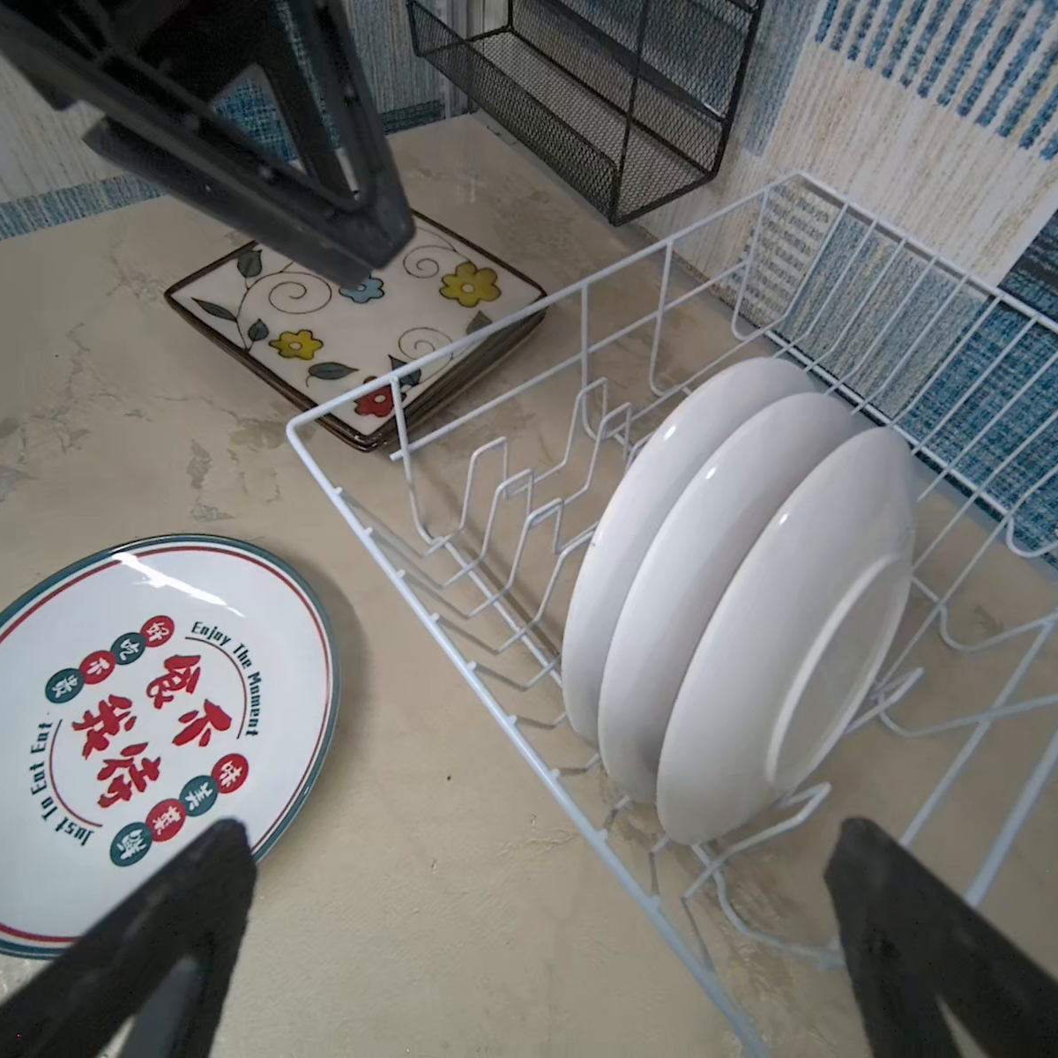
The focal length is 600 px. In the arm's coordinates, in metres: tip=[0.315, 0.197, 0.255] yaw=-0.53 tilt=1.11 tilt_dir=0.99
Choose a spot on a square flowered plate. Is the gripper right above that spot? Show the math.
Square flowered plate: pixel (319, 336)
Going straight down, the gripper lands at: (488, 959)
Offset right in the image ≈ -0.154 m
Offset up in the image ≈ 0.360 m
Image right, in the arm's axes = (cos(yaw), sin(yaw)) = (cos(-0.53), sin(-0.53)) = (0.863, -0.506)
Image up, in the arm's axes = (-sin(yaw), cos(yaw)) = (0.506, 0.863)
Move = offset right * image right + offset up * image up = -0.154 * (0.863, -0.506) + 0.360 * (0.506, 0.863) = (0.049, 0.389) m
Target = tip + move = (0.315, 0.197) + (0.049, 0.389) = (0.364, 0.586) m
Distance to move = sqrt(0.049^2 + 0.389^2) = 0.392 m
Lined up (within 0.02 m)? 0.392 >= 0.02, so no
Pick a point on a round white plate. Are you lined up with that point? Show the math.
Round white plate: pixel (790, 655)
Going straight down, the gripper lands at: (488, 959)
Offset right in the image ≈ 0.104 m
Offset up in the image ≈ 0.083 m
Image right, in the arm's axes = (cos(yaw), sin(yaw)) = (cos(-0.53), sin(-0.53)) = (0.863, -0.506)
Image up, in the arm's axes = (-sin(yaw), cos(yaw)) = (0.506, 0.863)
Move = offset right * image right + offset up * image up = 0.104 * (0.863, -0.506) + 0.083 * (0.506, 0.863) = (0.132, 0.019) m
Target = tip + move = (0.315, 0.197) + (0.132, 0.019) = (0.447, 0.216) m
Distance to move = sqrt(0.132^2 + 0.019^2) = 0.133 m
Lined up (within 0.02 m)? 0.133 >= 0.02, so no
